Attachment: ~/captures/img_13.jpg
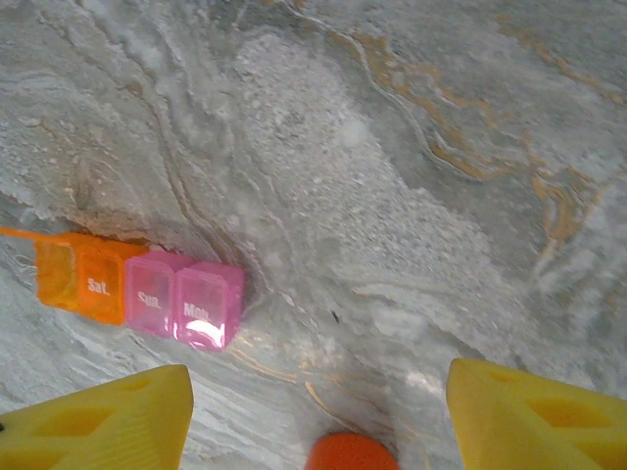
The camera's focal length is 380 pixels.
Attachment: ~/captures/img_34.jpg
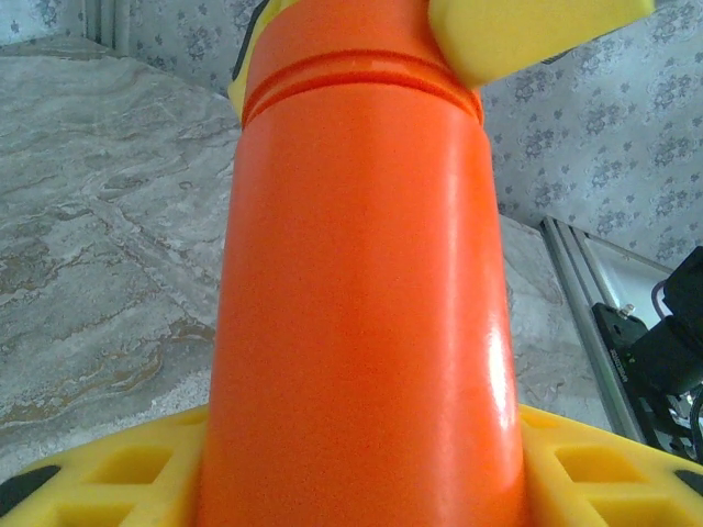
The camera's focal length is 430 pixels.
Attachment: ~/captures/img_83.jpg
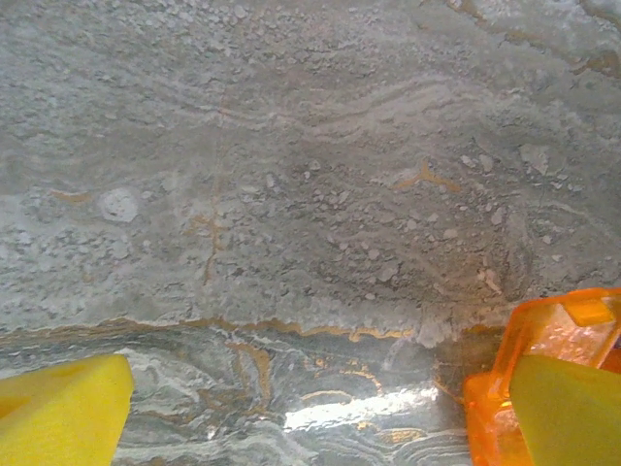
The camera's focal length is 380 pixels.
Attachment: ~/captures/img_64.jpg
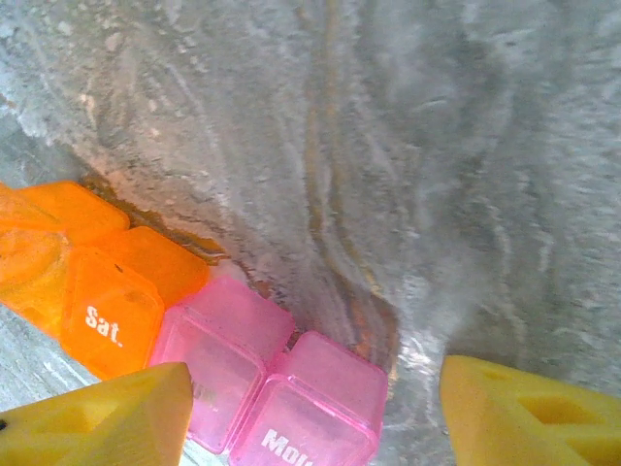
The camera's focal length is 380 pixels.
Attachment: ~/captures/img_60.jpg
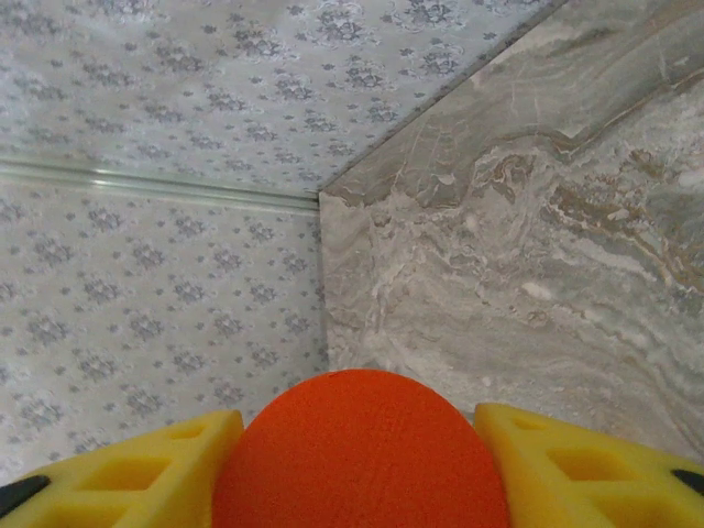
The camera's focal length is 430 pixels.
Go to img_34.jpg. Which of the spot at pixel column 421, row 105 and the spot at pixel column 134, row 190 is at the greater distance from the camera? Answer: spot at pixel column 134, row 190
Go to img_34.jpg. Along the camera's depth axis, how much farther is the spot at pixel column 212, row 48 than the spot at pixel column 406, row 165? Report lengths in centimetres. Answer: 56.0
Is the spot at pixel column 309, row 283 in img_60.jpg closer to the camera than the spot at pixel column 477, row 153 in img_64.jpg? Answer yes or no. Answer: No
